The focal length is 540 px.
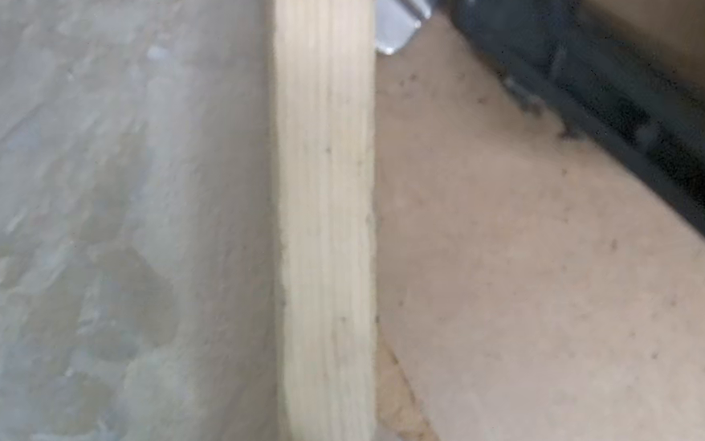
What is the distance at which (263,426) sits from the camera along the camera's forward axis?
98 millimetres

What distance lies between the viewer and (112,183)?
0.295 feet

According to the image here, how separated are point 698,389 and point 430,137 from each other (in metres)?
0.072

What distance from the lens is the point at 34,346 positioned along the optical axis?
9.0 centimetres

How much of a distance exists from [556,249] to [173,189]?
0.228 ft

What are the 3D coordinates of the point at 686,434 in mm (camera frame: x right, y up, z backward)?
(66, -40, -108)

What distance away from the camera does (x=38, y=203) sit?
0.290 ft

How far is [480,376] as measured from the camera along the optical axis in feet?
0.333

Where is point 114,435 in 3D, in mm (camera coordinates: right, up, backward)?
(-44, -37, -93)

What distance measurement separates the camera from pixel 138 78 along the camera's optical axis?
0.293 feet

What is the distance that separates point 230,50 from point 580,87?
5.5 centimetres

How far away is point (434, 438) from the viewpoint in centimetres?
10.1

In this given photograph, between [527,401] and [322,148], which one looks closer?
[322,148]

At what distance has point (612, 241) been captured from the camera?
10.2 cm

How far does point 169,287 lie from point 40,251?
0.072ft

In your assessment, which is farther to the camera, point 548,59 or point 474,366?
point 474,366

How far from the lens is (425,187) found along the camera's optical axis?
0.097 m

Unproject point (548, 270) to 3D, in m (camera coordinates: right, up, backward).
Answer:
(0.036, -0.009, -0.101)
